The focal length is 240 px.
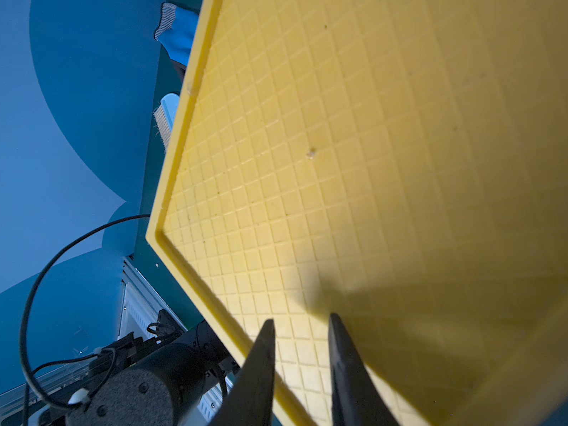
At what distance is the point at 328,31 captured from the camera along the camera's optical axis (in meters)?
0.089

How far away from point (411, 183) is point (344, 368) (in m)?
0.059

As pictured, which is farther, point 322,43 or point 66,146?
point 66,146

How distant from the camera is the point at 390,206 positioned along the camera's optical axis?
0.273 ft

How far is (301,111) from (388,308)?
3.15 inches

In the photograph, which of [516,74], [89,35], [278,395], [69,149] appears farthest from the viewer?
[69,149]

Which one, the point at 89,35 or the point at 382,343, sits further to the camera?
the point at 89,35

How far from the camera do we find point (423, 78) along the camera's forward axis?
0.235 ft

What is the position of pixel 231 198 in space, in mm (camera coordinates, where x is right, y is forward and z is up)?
(-27, 128, 7)

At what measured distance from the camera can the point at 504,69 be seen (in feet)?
0.197

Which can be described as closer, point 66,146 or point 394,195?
point 394,195

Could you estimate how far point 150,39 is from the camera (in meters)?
0.518

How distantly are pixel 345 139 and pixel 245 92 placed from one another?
2.23 inches

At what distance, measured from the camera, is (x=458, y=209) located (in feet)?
0.233

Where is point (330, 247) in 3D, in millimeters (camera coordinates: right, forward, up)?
(20, 99, -13)

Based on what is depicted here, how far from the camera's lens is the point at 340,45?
86 mm

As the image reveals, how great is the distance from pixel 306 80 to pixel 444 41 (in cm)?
4.8

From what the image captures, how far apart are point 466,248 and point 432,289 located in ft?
0.056

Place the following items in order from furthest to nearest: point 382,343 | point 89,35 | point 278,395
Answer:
point 89,35
point 278,395
point 382,343

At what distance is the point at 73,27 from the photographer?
1.422ft

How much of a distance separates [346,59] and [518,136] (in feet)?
0.190

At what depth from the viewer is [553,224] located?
0.059 meters

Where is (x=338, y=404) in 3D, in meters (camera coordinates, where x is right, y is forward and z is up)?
(0.018, 0.081, -0.059)
